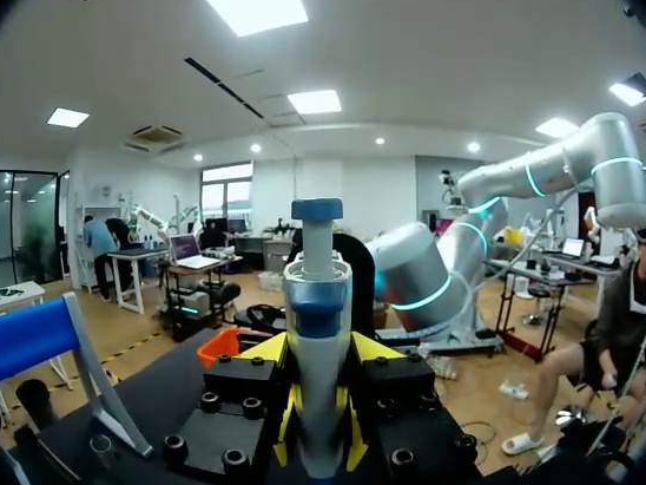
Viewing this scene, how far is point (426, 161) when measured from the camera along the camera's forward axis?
4949mm

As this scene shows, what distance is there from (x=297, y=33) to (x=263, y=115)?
6.032 feet

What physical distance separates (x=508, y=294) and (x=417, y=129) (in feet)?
9.937

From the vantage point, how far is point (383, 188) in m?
5.131

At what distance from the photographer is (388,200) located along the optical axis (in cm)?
513.4

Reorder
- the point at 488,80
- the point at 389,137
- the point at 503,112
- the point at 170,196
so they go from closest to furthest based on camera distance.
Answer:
1. the point at 488,80
2. the point at 503,112
3. the point at 389,137
4. the point at 170,196

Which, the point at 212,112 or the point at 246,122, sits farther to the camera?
the point at 246,122

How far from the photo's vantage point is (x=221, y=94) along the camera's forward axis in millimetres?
2426

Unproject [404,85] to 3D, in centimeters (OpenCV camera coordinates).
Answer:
(94.1, -177.9, 233.5)

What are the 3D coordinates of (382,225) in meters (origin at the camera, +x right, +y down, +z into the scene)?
(1.251, -0.344, 5.162)

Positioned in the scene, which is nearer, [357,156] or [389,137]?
[389,137]

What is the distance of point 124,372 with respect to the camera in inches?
49.93

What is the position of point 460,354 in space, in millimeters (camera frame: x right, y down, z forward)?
(1192, 969, 1778)

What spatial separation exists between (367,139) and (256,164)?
8.675 ft

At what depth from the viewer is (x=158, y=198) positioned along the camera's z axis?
15.111ft

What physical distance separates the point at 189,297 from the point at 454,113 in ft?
13.559

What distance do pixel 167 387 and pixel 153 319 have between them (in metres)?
2.573

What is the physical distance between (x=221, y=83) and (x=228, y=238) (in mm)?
3553

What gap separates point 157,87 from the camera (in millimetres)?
1888

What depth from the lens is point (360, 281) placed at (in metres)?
0.187

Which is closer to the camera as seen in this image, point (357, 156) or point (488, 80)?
point (488, 80)

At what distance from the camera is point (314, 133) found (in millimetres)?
3889

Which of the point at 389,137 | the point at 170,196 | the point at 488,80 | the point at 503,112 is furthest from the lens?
the point at 170,196
